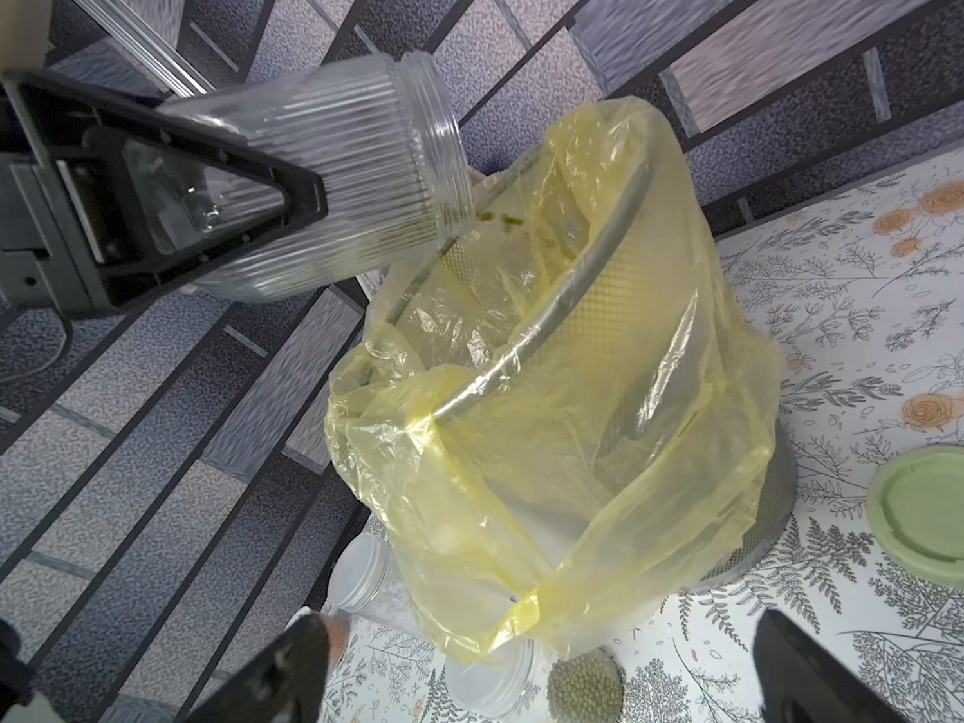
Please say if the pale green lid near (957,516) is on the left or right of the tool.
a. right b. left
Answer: a
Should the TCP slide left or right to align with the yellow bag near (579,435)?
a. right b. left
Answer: a
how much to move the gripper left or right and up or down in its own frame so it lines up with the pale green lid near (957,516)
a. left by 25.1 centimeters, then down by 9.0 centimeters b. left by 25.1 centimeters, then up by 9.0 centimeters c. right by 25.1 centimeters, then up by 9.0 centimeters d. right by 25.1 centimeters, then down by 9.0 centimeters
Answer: d
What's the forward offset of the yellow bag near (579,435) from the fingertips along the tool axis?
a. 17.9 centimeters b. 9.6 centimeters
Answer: b
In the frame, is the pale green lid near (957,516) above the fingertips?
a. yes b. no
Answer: a
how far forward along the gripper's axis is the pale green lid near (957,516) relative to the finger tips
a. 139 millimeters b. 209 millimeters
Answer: a
